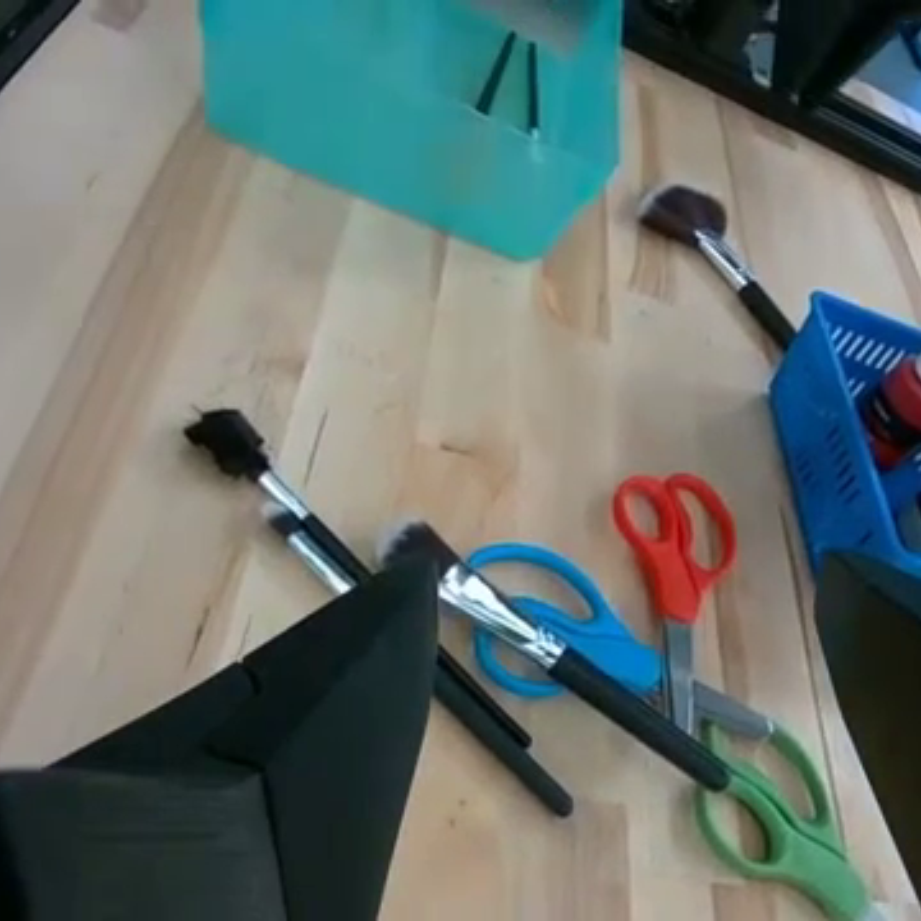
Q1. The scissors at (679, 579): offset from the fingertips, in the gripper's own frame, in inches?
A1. right 1.2 inches, then down 4.1 inches, then forward 7.6 inches

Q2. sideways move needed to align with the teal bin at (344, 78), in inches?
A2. left 4.1 inches

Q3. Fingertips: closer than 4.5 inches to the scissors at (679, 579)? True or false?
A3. false

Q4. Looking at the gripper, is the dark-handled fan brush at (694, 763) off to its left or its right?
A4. right

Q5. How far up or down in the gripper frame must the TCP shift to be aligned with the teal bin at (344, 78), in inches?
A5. up 3.2 inches

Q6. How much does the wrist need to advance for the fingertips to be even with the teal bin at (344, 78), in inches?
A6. 10.9 inches

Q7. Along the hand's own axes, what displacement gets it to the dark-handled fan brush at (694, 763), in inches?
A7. right 1.1 inches, then down 5.1 inches, then forward 4.7 inches

